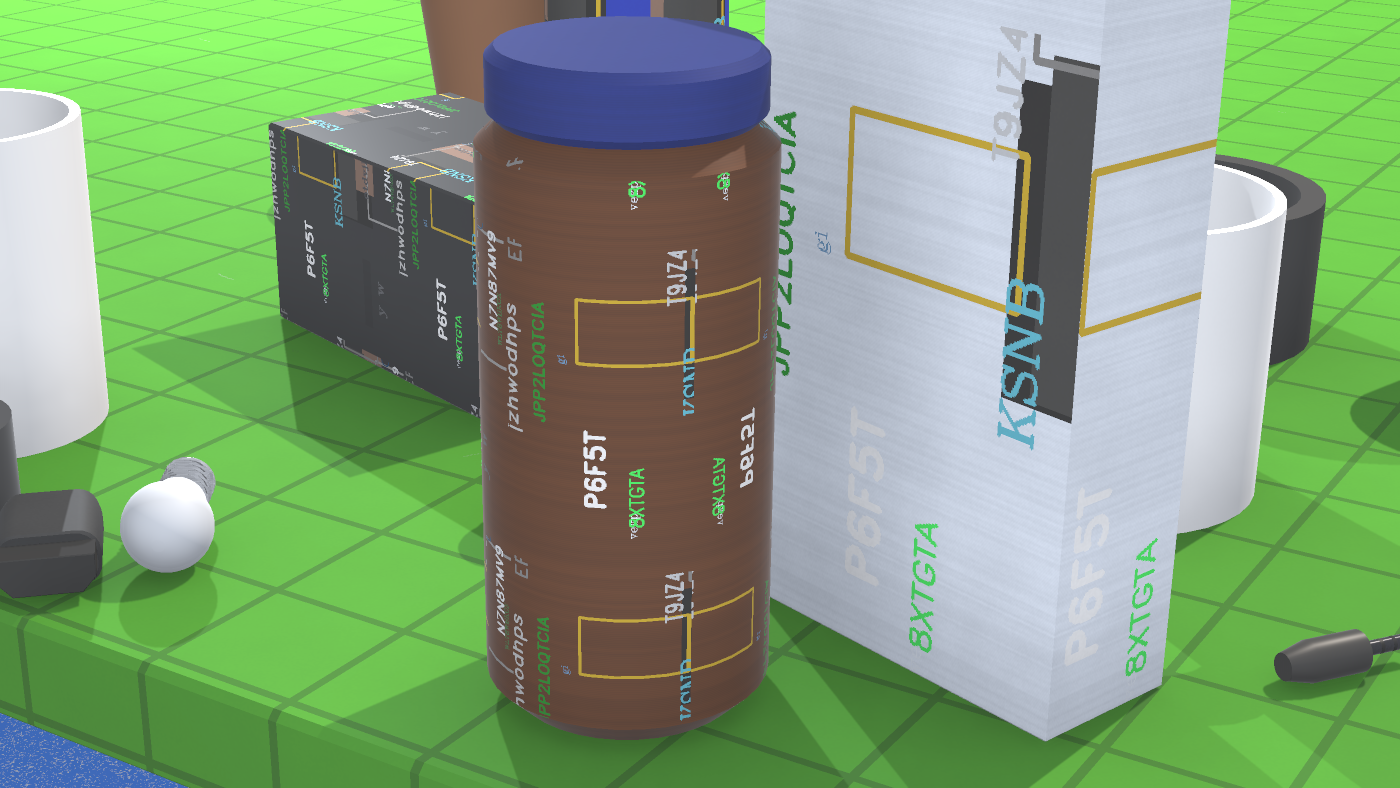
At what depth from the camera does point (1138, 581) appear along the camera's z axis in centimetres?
46.8

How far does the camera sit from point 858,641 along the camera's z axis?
0.503 m

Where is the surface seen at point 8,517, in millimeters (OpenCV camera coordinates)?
(-171, 31, 531)

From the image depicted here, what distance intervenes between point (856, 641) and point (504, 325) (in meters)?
0.126

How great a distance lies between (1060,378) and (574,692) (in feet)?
0.397

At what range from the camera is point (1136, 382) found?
17.56 inches

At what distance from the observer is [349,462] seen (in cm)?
60.2

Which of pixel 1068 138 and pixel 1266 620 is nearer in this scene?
pixel 1068 138

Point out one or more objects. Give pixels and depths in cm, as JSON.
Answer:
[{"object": "plug", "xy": [1331, 656], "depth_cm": 48.5}, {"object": "bulb", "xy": [171, 518], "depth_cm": 52.3}]

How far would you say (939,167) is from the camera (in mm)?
448

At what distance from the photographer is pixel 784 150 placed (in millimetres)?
484

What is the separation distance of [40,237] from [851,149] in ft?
0.807

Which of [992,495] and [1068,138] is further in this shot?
[992,495]

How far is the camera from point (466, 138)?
674mm

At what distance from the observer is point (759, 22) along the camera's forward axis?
1177 mm

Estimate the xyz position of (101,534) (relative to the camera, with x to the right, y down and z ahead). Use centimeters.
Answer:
(-14.9, 3.5, 53.4)

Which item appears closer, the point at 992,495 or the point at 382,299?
the point at 992,495

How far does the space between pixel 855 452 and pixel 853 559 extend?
0.027 m
